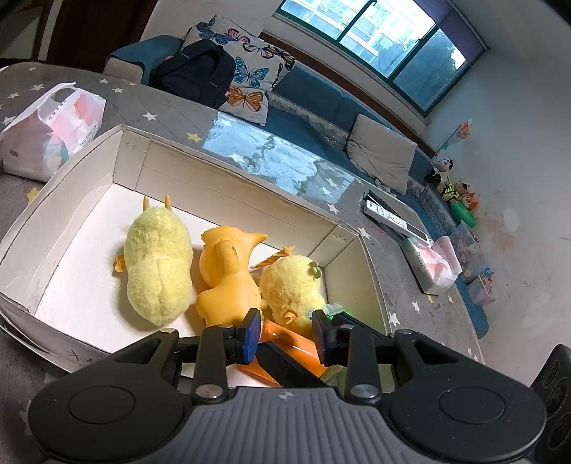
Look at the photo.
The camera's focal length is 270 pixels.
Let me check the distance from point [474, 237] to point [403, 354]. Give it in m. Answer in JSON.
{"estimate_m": 2.165}
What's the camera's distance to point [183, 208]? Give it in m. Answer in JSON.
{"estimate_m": 0.262}
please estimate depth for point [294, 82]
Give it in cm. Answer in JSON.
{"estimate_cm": 153.0}
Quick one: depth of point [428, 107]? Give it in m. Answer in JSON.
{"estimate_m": 2.494}
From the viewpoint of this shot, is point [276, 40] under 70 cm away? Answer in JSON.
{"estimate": false}
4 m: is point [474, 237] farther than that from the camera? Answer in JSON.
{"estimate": false}
